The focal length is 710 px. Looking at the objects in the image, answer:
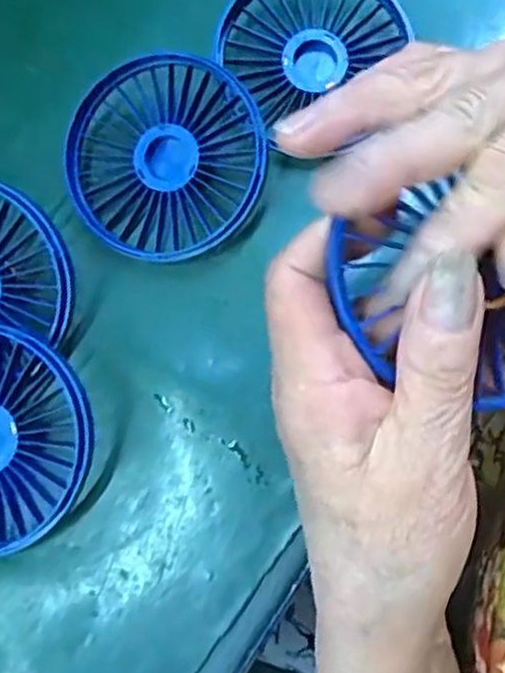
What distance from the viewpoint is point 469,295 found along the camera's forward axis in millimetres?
174

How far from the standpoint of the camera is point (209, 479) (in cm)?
29.8

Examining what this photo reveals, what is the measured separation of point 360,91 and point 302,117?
18 millimetres

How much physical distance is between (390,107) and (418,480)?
105 millimetres

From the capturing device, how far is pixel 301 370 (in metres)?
0.194

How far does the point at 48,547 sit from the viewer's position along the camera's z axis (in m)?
0.306

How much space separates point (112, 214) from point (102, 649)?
178 millimetres

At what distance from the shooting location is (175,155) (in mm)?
311

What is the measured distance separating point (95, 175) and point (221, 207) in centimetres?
6.1

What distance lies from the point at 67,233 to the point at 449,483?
213 millimetres

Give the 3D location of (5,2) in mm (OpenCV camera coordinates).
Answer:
(-113, -157, 345)

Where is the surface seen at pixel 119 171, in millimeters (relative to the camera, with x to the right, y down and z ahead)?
(-57, -74, 324)

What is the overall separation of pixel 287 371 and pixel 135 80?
0.184 metres

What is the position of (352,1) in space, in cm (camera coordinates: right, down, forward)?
(4.6, -15.3, 31.2)

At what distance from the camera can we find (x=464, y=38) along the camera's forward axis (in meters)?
0.315

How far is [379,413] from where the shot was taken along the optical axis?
0.194m

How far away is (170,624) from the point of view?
293 millimetres

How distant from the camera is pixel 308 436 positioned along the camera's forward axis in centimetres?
19.1
